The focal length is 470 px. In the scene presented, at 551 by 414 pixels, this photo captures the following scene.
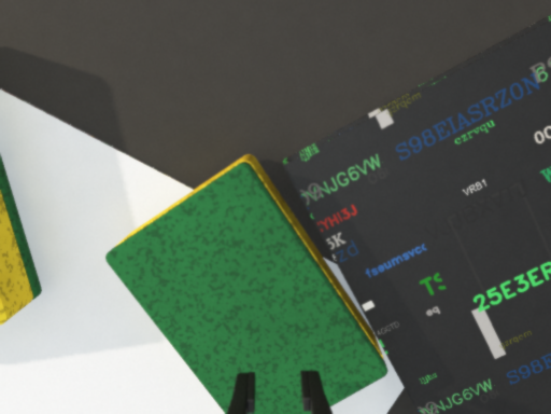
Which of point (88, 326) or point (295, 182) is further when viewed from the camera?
point (88, 326)

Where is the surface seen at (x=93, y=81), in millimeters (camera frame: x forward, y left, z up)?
(181, 71, 49)

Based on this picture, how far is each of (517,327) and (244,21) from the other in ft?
0.519

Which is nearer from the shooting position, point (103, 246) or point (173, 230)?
point (173, 230)

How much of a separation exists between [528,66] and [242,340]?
13.9cm

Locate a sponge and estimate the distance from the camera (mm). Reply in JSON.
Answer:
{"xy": [248, 294], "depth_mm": 167}

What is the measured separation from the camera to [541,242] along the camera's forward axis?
17.5 cm

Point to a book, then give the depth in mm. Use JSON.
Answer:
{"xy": [450, 228], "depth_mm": 175}

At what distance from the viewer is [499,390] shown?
0.622ft

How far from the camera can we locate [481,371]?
0.188m

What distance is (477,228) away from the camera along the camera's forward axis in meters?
0.174

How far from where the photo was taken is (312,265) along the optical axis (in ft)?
0.538

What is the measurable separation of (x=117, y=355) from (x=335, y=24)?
0.165 meters

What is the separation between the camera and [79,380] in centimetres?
20.9

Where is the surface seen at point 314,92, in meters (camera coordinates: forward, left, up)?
(0.180, -0.015, 0.044)

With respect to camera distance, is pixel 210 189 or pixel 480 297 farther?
pixel 480 297

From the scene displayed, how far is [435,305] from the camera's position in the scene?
18.2 cm

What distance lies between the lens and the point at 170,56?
0.584 feet
